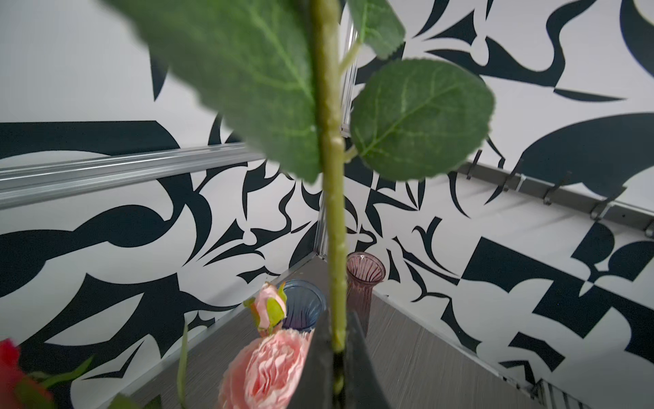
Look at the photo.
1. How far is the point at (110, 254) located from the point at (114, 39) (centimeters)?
29.3 centimeters
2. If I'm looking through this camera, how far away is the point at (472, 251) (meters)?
0.616 meters
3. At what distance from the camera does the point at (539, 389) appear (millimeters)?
590 millimeters
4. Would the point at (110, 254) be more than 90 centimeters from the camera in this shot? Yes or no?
No
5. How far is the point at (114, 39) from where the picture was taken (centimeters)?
28.4 centimeters
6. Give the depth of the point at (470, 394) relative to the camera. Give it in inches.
21.1 inches
